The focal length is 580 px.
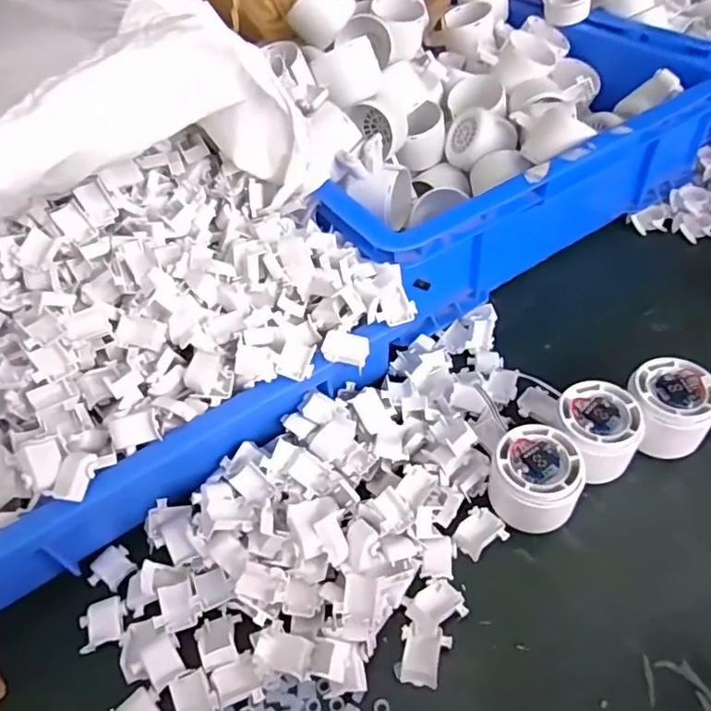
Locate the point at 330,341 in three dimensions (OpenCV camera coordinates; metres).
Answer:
(-0.018, -0.010, 0.403)

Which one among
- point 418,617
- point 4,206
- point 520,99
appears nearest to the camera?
point 4,206

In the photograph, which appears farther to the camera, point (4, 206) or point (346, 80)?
point (346, 80)

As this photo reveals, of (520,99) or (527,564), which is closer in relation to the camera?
(527,564)

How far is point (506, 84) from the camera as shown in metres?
0.60

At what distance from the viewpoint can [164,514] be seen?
407mm

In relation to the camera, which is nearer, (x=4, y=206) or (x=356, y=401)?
(x=4, y=206)

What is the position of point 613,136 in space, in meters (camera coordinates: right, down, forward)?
(0.220, -0.187, 0.493)

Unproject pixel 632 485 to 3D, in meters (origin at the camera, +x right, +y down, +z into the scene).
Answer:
(0.198, 0.093, 0.414)

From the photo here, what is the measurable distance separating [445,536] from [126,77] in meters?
0.34

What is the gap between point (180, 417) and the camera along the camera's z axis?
372 mm

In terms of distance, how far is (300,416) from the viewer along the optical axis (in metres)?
0.42

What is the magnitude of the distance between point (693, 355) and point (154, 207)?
1.506 ft

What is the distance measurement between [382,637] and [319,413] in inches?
6.05

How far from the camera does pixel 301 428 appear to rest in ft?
1.37

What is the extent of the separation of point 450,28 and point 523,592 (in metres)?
0.60

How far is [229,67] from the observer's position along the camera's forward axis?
35.2 centimetres

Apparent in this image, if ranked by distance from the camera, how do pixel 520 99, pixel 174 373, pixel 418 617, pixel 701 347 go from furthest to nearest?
pixel 520 99, pixel 701 347, pixel 174 373, pixel 418 617

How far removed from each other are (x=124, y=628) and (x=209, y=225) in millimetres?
297

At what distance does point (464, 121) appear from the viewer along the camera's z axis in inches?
22.34

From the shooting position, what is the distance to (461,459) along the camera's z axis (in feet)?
1.31

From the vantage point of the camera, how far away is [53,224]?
1.371 feet

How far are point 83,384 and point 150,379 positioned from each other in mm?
43
